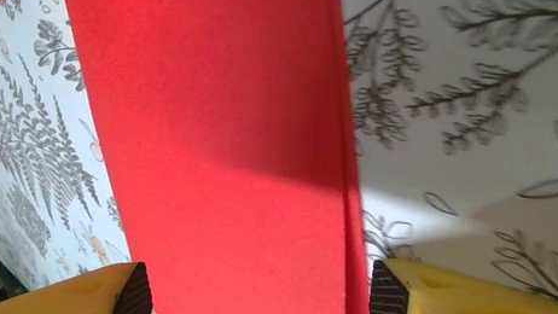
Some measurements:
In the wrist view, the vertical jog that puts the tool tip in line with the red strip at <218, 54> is four centimetres up.
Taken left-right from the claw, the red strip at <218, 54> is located one centimetre to the left.
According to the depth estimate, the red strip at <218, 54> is ten centimetres from the camera.
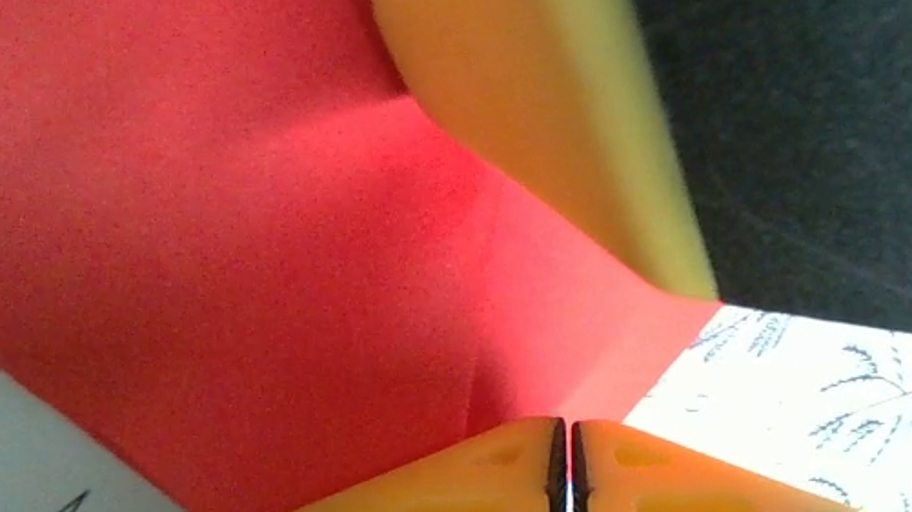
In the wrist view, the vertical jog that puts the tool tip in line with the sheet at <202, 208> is four centimetres up.
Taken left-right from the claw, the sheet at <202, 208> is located four centimetres to the left.
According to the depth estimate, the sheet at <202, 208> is seven centimetres from the camera.
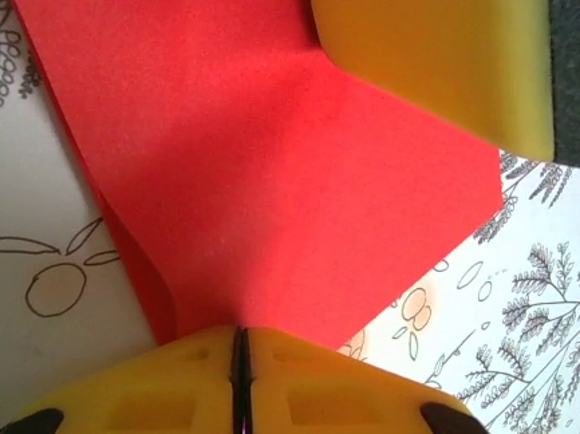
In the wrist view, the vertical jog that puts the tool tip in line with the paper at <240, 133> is four centimetres up.
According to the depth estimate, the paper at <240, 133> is nine centimetres from the camera.
